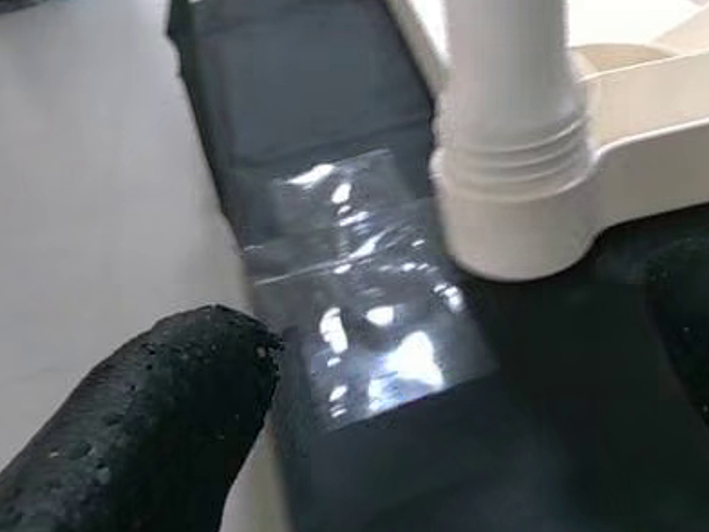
Point (293, 408) lies at roughly 224 millimeters from the camera.
The extra depth of the black mat at (339, 75) over point (514, 116) is 196 millimeters.
Between point (331, 169) and point (322, 444), the greater distance from the camera belongs to point (331, 169).
From the lens, point (525, 104) is about 209 millimeters away.
Looking through the camera, point (440, 265) is about 261 millimeters away.
Point (53, 493) appears at a camera distance of 64 millimeters.
distance from the black mat at (339, 75) to point (322, 444) is roughly 251 millimeters
